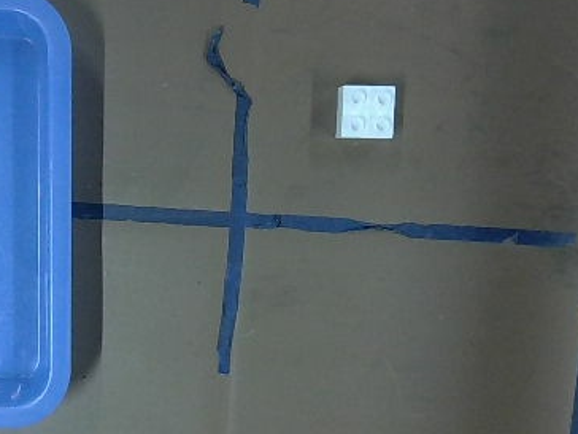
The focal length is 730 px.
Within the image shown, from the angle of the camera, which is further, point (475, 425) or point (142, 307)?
point (475, 425)

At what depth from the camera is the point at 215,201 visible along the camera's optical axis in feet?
1.541

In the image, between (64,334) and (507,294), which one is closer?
(64,334)

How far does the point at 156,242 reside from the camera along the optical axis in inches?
18.41

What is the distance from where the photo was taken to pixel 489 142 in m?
0.487

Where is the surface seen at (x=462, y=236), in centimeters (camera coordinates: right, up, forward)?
(11.2, -1.3, 49.1)

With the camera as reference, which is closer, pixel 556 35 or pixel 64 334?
pixel 64 334

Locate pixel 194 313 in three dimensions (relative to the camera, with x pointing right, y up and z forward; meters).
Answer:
(-0.062, -0.063, 0.475)

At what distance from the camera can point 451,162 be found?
1.594 ft

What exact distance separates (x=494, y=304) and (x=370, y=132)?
14.5cm

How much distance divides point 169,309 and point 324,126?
0.155 meters

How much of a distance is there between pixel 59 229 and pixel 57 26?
0.391 feet

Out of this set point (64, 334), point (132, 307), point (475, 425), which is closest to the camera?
point (64, 334)

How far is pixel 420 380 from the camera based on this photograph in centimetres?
49.8

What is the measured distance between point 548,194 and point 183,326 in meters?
0.253

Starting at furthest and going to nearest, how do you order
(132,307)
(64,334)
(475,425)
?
(475,425) > (132,307) > (64,334)

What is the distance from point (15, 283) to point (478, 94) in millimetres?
321

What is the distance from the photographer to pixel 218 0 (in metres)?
0.458

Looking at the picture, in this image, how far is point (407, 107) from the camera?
1.570 feet

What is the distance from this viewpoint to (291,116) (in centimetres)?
47.0

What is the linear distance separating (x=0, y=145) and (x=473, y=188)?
0.304 metres

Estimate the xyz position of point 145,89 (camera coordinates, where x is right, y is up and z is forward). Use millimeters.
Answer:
(-91, 80, 457)

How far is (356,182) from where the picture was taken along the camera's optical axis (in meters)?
0.480
